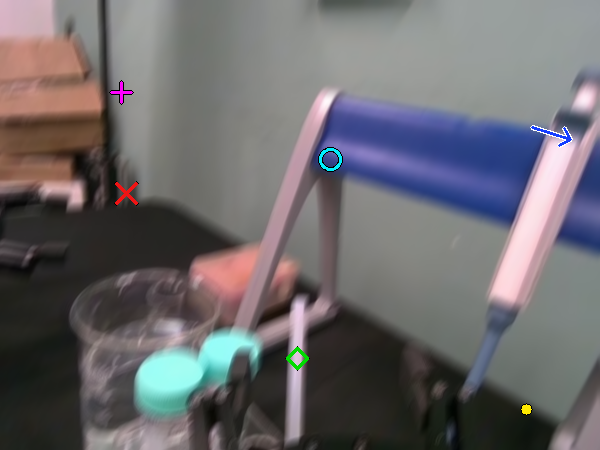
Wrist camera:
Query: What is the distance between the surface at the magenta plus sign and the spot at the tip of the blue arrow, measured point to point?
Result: 72.0 inches
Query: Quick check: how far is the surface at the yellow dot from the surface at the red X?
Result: 66.8 inches
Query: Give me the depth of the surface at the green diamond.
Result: 6.7 inches
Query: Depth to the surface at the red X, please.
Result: 66.6 inches
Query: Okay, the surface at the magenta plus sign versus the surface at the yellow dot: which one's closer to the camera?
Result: the surface at the yellow dot
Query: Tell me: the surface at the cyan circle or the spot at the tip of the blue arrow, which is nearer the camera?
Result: the spot at the tip of the blue arrow
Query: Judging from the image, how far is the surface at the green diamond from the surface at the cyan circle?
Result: 8.6 inches
